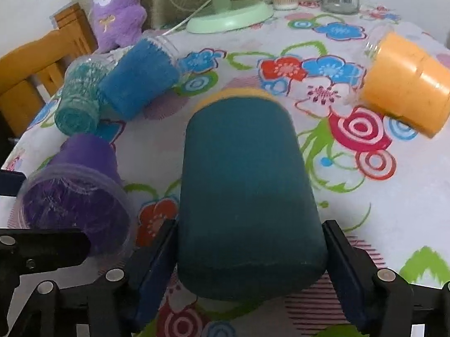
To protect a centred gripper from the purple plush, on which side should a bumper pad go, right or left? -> left
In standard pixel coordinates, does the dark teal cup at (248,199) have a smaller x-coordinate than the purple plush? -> no
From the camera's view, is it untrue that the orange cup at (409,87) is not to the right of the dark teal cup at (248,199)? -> yes
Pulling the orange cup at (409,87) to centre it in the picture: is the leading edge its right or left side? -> left
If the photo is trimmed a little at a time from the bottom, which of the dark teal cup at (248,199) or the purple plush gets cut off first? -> the dark teal cup
